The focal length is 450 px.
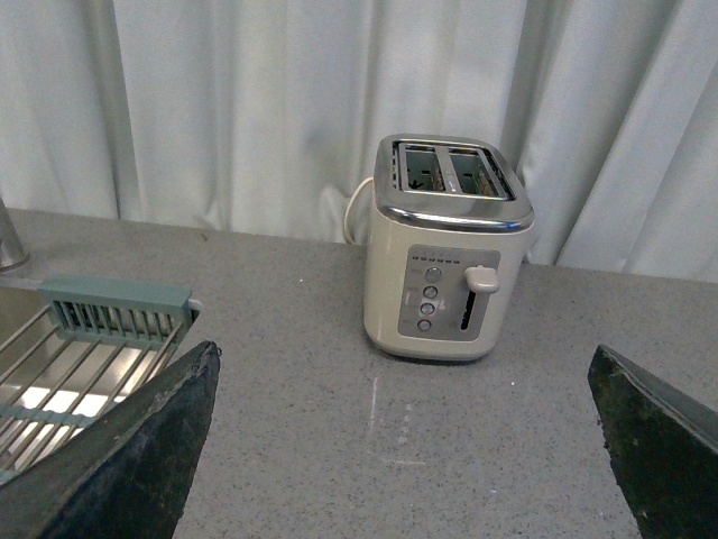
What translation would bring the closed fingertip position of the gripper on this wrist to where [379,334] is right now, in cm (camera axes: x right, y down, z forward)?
(1.2, 4.3, 37.4)

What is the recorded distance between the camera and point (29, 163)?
0.68 meters

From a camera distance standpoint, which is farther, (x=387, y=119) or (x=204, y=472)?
(x=387, y=119)

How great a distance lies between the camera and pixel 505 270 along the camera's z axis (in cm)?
41.1

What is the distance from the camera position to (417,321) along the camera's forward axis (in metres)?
0.45

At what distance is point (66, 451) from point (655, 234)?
751mm

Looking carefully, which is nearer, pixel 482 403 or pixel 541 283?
pixel 482 403

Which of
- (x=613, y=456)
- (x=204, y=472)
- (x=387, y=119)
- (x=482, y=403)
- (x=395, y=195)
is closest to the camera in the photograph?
(x=613, y=456)

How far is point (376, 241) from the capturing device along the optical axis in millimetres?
432

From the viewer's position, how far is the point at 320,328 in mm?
529

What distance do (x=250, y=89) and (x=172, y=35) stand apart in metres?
0.11

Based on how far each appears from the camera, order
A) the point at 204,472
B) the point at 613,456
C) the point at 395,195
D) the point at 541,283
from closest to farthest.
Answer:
the point at 613,456 → the point at 204,472 → the point at 395,195 → the point at 541,283

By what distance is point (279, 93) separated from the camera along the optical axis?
23.32 inches

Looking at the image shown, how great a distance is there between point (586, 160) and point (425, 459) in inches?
17.88

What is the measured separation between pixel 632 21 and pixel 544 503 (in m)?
0.53

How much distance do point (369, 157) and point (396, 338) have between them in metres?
0.28

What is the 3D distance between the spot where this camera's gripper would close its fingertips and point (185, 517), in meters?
0.32

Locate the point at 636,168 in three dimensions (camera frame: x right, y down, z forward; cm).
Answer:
(36.1, -13.9, 57.6)

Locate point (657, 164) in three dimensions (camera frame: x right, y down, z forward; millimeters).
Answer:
(385, -143, 570)

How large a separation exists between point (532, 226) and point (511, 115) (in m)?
0.25

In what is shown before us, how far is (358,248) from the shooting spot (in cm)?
68.8

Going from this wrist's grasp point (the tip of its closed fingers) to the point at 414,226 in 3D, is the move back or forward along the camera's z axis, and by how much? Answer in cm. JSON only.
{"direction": "forward", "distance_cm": 29.5}

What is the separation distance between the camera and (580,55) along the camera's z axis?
515 mm

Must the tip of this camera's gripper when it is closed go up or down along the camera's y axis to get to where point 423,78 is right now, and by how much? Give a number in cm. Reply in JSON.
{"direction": "up", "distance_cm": 26.8}

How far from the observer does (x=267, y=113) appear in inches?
23.80

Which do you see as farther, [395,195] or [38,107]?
[38,107]

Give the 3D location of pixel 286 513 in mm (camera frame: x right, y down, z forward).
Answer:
(-56, 185, 346)
